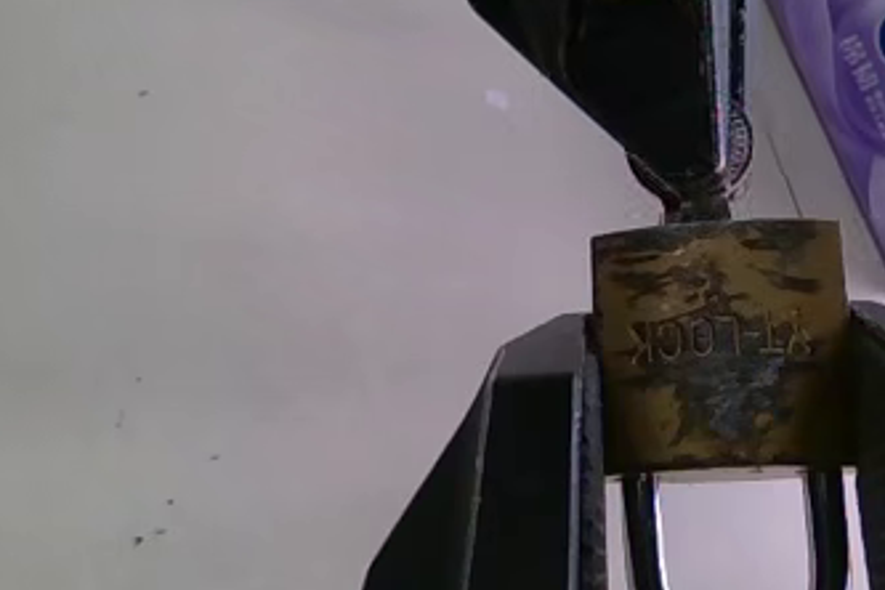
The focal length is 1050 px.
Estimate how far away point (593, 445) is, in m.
0.082
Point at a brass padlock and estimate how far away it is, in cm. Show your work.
Position in the image: (721, 317)
Endpoints: (717, 224), (725, 466)
Size in pixels = √((725 − 717)² + (466 − 224)²) = 242 px
True size ≈ 2.3 cm
Depth = focal length × true size / size in pixels = 1050 × 2.3 / 242 = 10.0 cm
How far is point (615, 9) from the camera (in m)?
0.111
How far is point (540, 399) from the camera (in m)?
0.079
